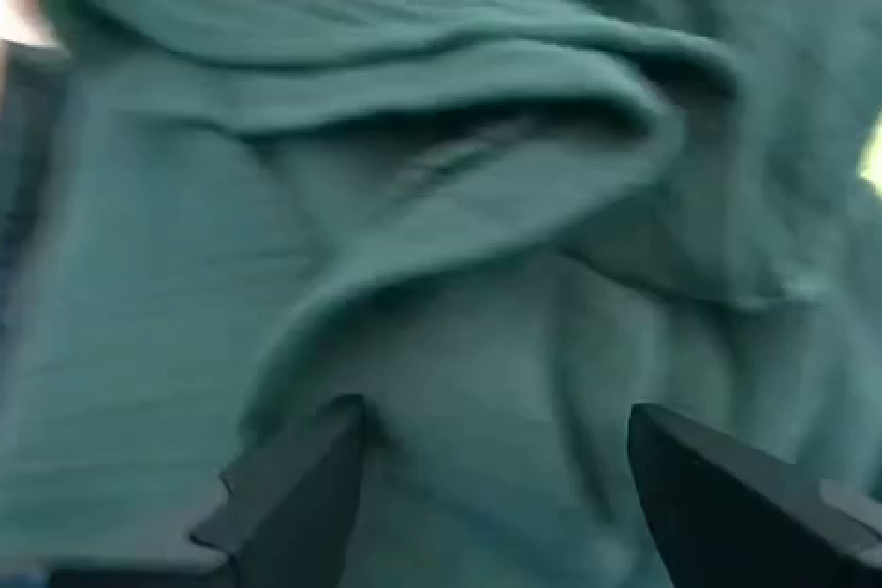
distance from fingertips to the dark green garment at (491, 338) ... 1.9 cm.
